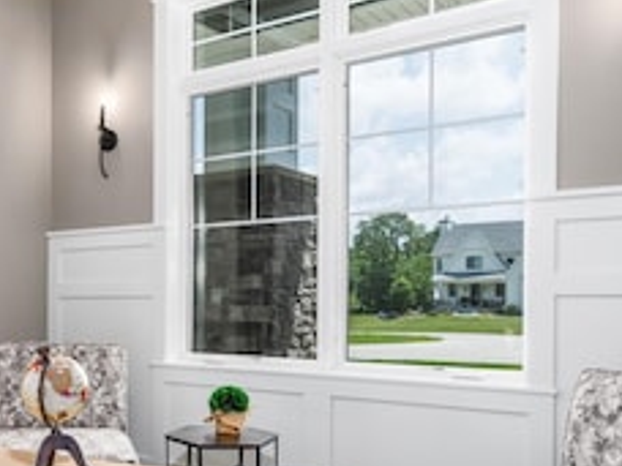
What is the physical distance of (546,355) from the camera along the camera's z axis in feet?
10.9

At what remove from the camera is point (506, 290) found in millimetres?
3552

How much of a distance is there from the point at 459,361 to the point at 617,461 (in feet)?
2.94

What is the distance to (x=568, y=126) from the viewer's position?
3372 mm

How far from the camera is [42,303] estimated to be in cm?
441

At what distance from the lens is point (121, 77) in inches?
171

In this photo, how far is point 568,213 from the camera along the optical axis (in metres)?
3.34

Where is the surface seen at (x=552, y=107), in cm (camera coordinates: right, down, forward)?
(87, -47, 340)

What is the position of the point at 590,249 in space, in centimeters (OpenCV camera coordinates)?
(99, 8, 330)

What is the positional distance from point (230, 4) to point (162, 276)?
1.51m

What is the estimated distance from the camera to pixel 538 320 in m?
3.36

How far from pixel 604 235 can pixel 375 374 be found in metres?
1.06

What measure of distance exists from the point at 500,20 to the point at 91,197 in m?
2.27

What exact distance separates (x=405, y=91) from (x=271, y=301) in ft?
3.84

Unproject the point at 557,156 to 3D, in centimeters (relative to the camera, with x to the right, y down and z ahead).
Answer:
(89, -28, 339)

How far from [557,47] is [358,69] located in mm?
863

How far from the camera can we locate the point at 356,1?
12.8 feet

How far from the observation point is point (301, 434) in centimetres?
370
